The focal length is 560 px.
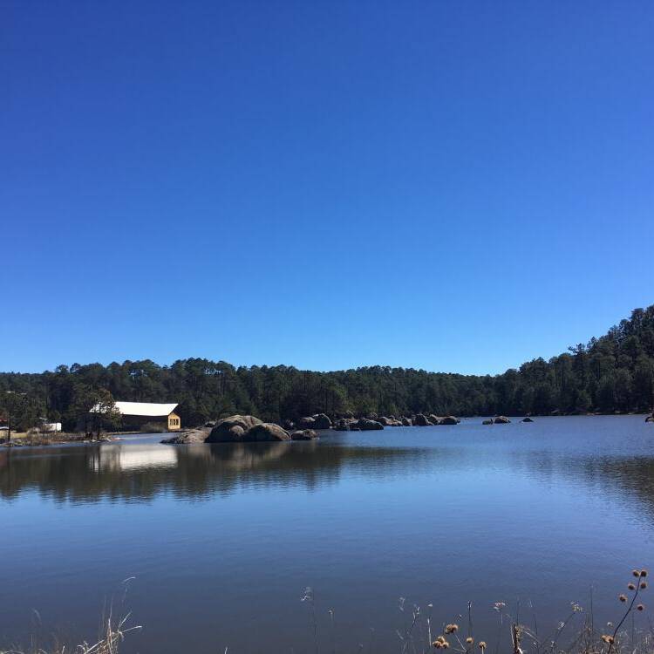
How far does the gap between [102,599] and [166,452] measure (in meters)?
51.4

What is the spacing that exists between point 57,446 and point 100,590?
70.3 metres

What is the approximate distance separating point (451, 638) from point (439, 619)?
0.78 metres

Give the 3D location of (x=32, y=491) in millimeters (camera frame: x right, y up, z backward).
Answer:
(-17005, -9497, -32406)

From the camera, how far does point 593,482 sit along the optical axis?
28.7 meters

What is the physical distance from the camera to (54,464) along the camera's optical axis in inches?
1935

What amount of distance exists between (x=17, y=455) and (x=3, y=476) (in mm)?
22819

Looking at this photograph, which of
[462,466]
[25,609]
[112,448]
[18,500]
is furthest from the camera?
[112,448]

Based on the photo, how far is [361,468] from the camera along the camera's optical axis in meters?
39.6

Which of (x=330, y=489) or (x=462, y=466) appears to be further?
(x=462, y=466)

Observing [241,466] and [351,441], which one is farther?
[351,441]

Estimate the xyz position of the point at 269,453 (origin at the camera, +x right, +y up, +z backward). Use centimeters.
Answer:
(-565, -1254, -5544)

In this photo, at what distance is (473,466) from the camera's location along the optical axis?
38312 mm

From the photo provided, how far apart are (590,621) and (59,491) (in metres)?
29.8

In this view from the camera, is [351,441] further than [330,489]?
Yes

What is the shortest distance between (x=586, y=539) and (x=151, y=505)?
18691mm

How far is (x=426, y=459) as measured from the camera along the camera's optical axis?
1785 inches

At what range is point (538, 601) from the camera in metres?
12.1

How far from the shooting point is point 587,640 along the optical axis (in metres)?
8.98

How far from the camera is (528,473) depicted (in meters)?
34.1

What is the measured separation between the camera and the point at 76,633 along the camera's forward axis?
11242mm

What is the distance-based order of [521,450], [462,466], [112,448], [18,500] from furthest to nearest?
1. [112,448]
2. [521,450]
3. [462,466]
4. [18,500]

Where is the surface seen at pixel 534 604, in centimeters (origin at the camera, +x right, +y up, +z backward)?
(442, -590, -1191)
